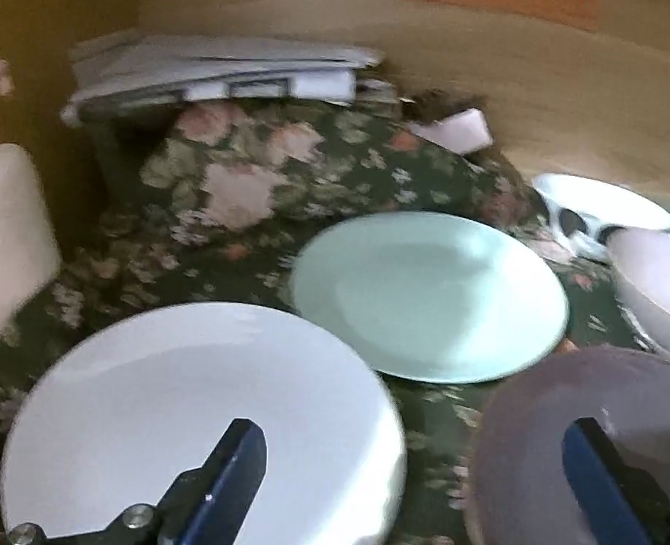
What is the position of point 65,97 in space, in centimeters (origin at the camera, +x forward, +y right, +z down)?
(30.1, -22.8, -14.4)

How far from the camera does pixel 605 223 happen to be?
311mm

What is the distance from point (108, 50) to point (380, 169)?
11.16 inches

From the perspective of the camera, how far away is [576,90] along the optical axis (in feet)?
1.255

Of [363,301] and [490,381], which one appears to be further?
[363,301]

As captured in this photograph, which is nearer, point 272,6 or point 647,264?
point 647,264

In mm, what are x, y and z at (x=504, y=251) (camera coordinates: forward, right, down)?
(335, 133, -18)

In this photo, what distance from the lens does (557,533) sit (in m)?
0.149

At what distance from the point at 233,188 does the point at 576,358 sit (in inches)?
9.88

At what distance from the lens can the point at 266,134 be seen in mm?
305

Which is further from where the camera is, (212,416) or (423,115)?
(423,115)

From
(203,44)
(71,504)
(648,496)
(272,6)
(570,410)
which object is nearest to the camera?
(648,496)

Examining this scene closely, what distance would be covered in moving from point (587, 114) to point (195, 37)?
1.315 feet

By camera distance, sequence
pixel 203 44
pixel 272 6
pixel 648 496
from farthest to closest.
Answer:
pixel 272 6 > pixel 203 44 > pixel 648 496

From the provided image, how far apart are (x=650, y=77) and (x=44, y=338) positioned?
1.852 ft

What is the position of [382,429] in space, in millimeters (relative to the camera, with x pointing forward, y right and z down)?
(190, 20, 69)

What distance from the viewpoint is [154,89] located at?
0.269 m

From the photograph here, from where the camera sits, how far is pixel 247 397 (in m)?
0.225

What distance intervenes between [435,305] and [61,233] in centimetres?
29.3

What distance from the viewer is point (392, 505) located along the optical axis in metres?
0.155

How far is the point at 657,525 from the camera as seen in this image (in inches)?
2.16

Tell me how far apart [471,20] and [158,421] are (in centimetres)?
41.2

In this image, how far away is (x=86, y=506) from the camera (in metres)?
0.165
